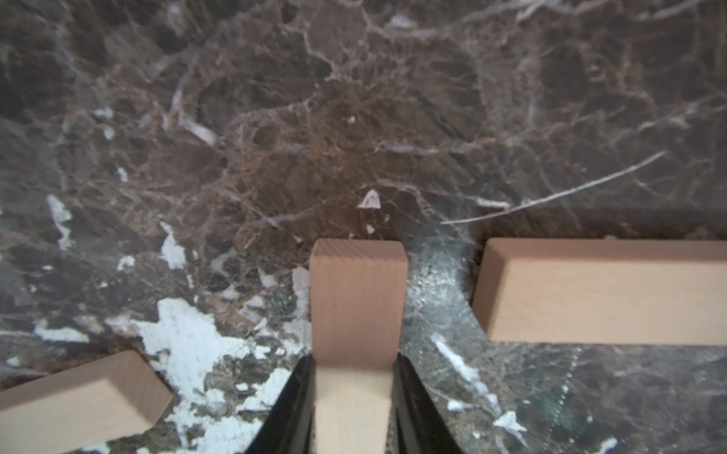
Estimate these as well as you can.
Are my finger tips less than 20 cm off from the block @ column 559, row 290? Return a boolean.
true
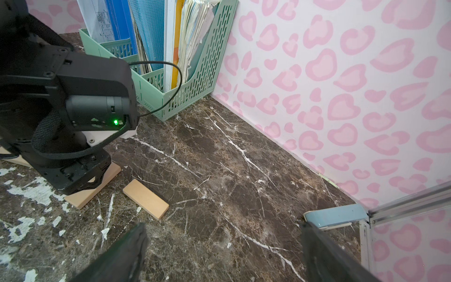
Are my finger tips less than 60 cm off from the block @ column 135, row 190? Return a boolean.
true
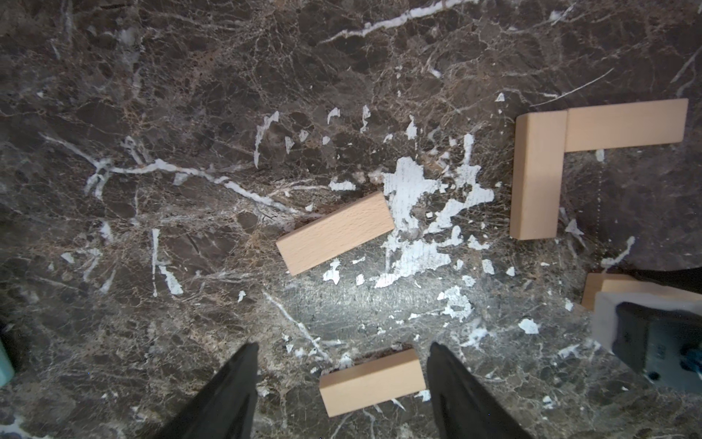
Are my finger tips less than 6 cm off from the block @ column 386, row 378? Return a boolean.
false
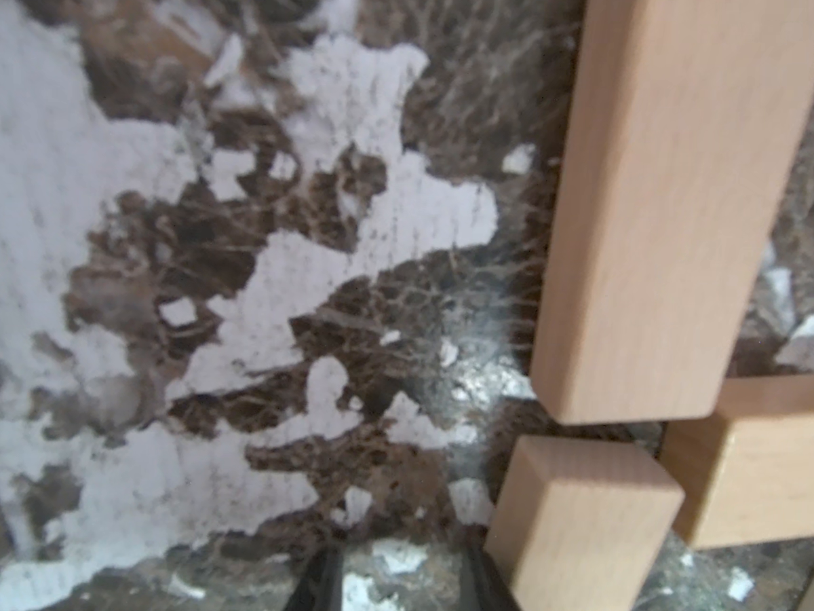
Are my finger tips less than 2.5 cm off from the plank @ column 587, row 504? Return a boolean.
false
